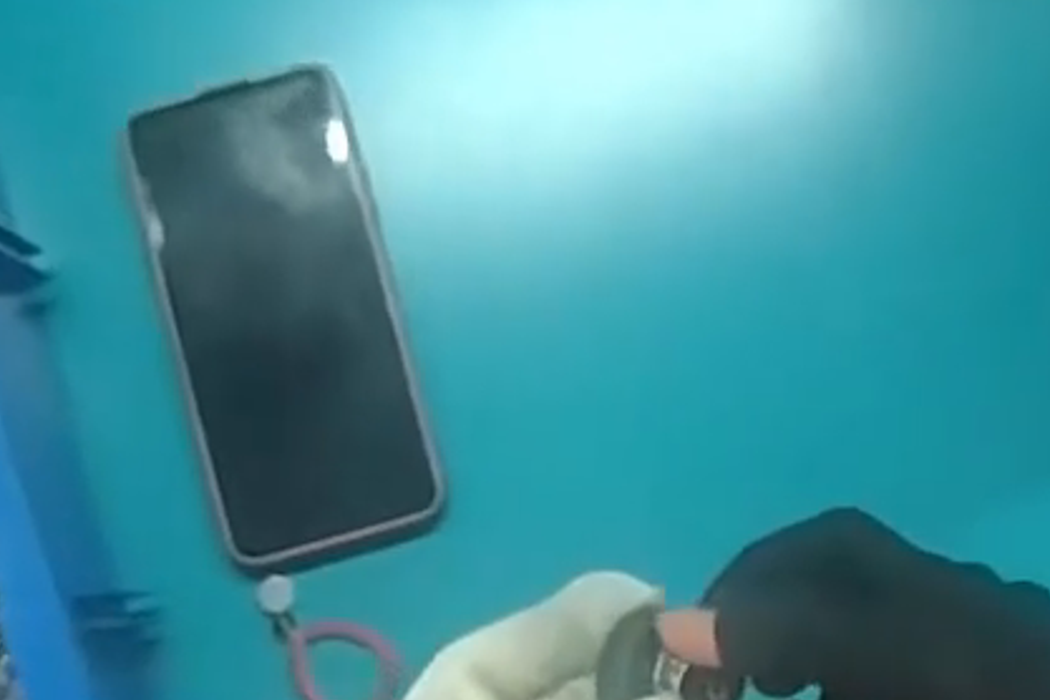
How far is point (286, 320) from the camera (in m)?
0.510
